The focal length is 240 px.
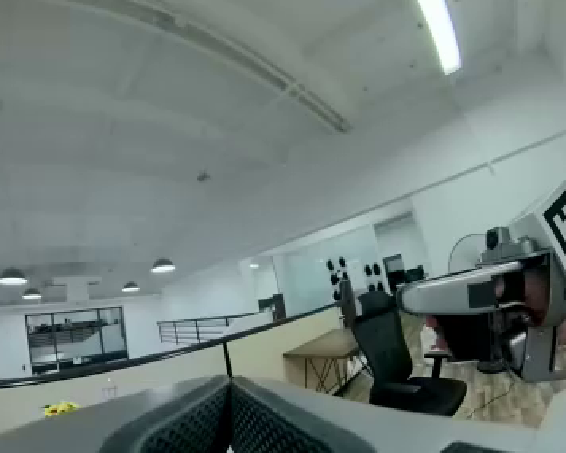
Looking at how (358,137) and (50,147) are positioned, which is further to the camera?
(358,137)

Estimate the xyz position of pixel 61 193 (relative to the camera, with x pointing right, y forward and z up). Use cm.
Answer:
(-354.3, 288.6, 68.2)

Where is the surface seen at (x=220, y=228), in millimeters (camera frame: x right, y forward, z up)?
(-1309, 4931, -18)

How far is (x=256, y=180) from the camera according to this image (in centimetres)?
450.0

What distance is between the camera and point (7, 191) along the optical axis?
222.0 cm

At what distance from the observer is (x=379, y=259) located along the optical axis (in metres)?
5.109

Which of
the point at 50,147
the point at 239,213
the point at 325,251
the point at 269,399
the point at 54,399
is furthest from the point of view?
the point at 325,251

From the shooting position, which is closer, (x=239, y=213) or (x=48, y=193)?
(x=48, y=193)

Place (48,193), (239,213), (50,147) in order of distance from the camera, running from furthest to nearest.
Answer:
(239,213) → (48,193) → (50,147)

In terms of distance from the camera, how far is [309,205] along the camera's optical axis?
3.885 meters

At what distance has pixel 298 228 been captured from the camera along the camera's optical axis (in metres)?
3.978

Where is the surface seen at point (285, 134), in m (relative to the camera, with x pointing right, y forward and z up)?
(0.066, 3.699, 1.425)

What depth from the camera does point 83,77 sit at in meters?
1.705

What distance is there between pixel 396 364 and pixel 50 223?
18.603 feet

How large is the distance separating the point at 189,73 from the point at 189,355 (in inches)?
106.07

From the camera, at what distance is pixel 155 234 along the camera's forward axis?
5.220 metres

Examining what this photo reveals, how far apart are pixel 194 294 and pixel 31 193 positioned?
14.113ft

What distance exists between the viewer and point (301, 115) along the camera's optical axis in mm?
3327

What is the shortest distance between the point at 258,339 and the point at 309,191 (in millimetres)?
2592

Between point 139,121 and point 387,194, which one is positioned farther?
point 387,194

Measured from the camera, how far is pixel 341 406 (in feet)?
0.227

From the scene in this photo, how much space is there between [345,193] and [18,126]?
4.352 meters

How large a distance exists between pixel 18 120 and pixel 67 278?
471.8 centimetres
